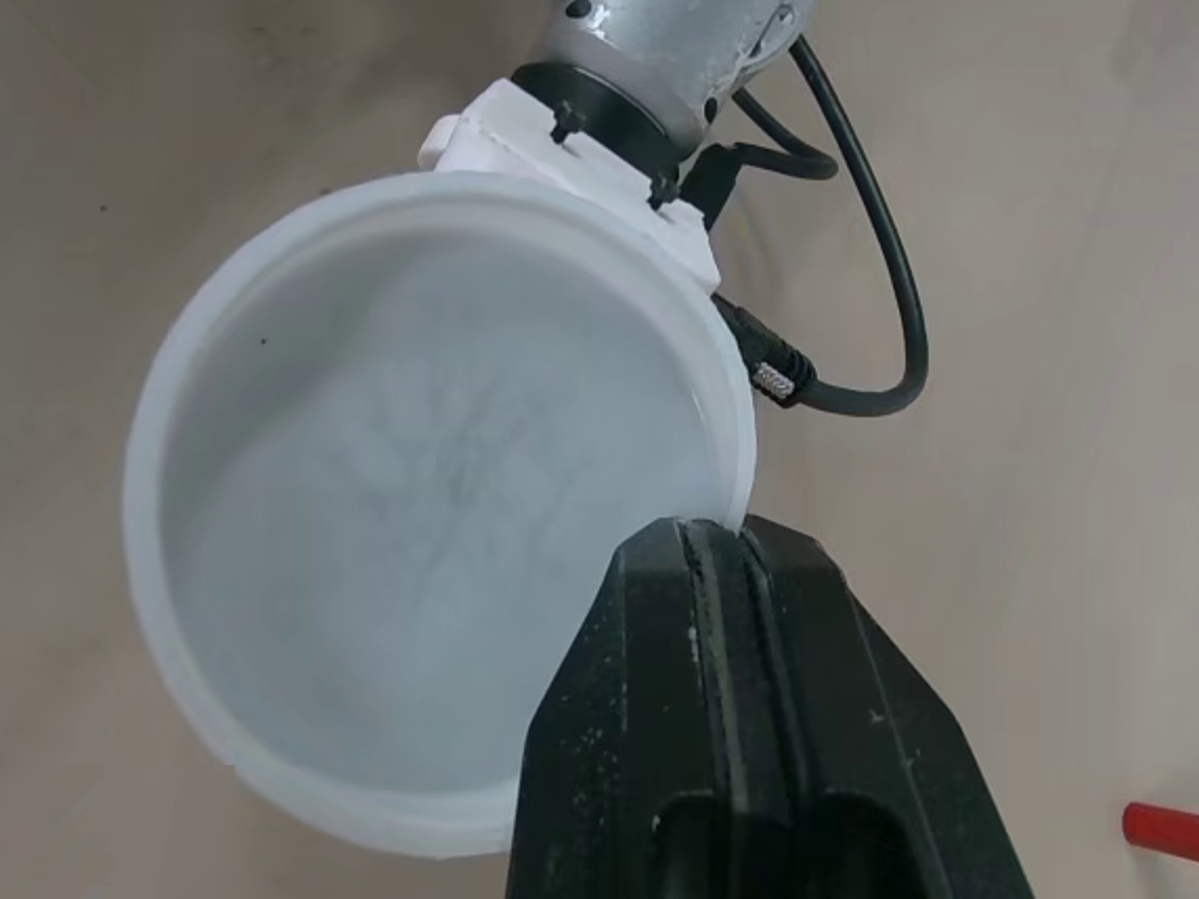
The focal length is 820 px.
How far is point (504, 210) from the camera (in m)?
0.09
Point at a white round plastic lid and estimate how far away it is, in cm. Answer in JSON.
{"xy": [411, 420], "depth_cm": 11.0}
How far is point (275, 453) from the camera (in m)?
0.10
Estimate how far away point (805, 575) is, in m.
0.07
